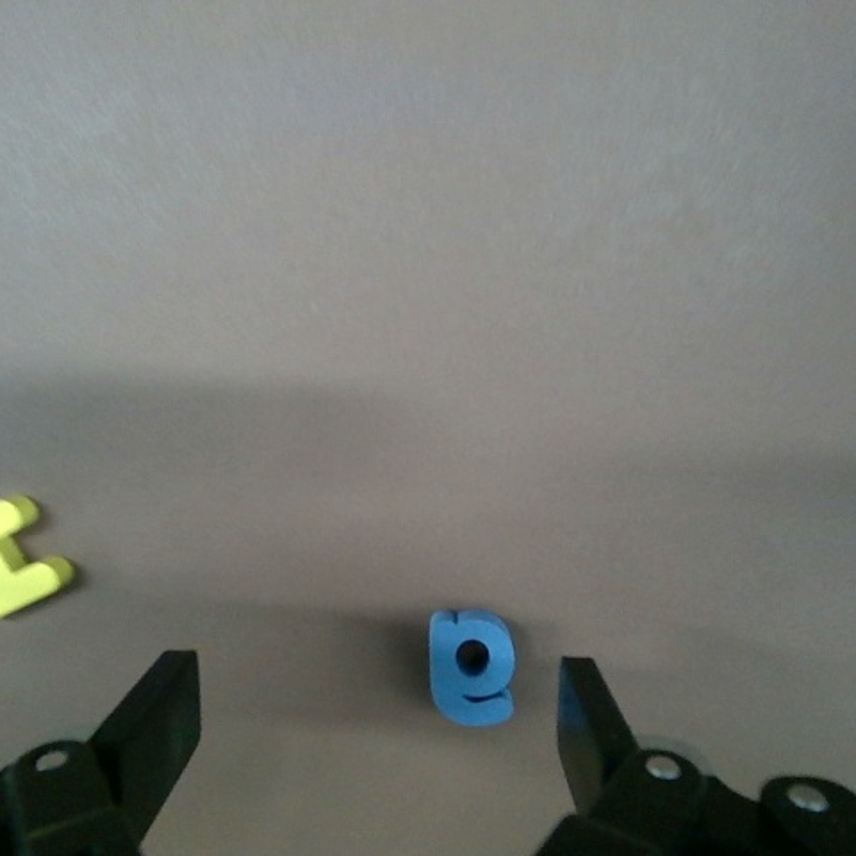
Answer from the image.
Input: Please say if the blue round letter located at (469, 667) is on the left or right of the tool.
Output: right
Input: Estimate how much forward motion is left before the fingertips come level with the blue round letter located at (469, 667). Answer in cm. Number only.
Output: 3.1
